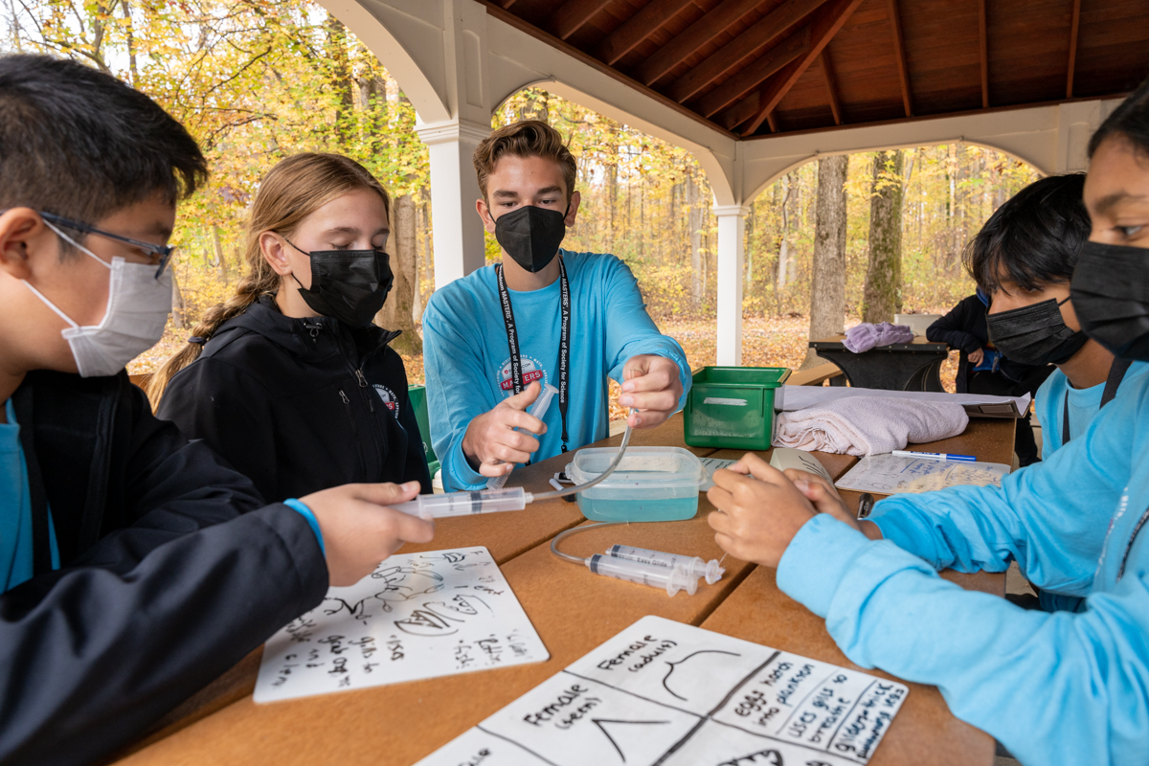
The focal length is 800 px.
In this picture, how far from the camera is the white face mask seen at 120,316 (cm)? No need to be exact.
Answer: 70
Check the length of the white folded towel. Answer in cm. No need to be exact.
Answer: 32
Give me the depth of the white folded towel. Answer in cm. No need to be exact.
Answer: 132
